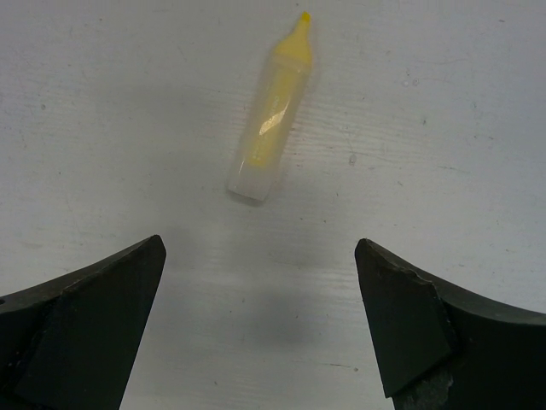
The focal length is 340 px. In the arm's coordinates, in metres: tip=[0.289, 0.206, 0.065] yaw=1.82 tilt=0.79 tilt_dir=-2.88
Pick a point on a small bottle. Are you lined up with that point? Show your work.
Small bottle: at (254, 170)
Spot straight below the gripper: (263, 229)
Offset right in the picture: about -0.006 m
Offset up in the picture: about 0.034 m
Picture right, in the arm's axes = (cos(yaw), sin(yaw)) = (cos(1.82), sin(1.82)) = (-0.247, 0.969)
Picture up, in the arm's axes = (-sin(yaw), cos(yaw)) = (-0.969, -0.247)
Move = offset right * picture right + offset up * picture up = -0.006 * (-0.247, 0.969) + 0.034 * (-0.969, -0.247) = (-0.031, -0.014) m
Goal = tip + move = (0.289, 0.206) + (-0.031, -0.014) = (0.258, 0.192) m
Distance to move = sqrt((-0.031)^2 + (-0.014)^2) = 0.034 m
Lined up (within 0.02 m)? 0.034 >= 0.02, so no
